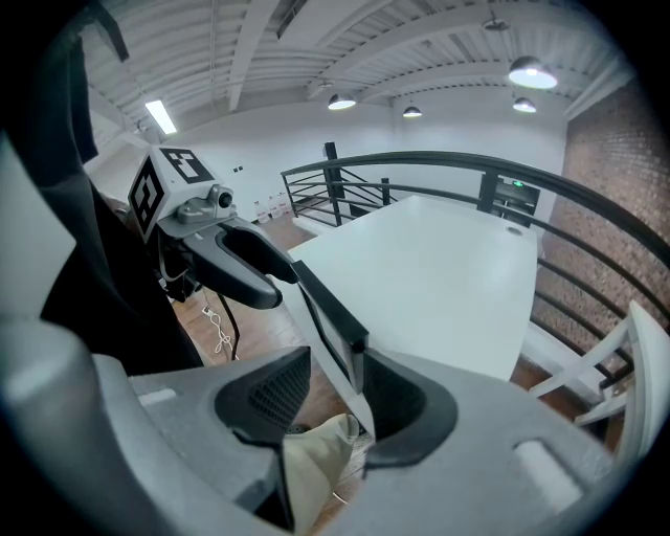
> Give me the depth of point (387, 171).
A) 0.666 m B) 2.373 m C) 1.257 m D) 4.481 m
D)
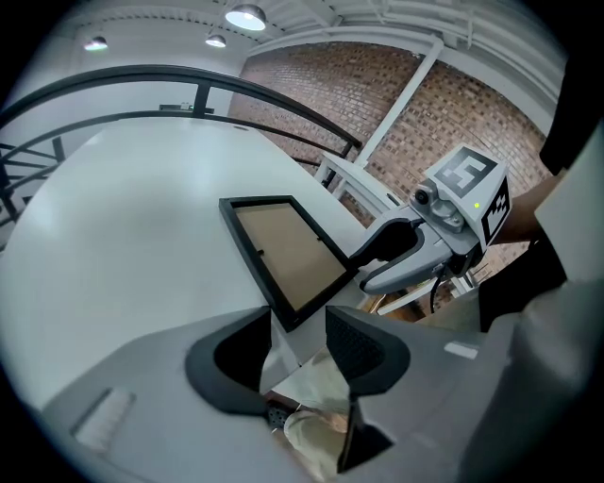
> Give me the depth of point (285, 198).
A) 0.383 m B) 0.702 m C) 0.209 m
C)
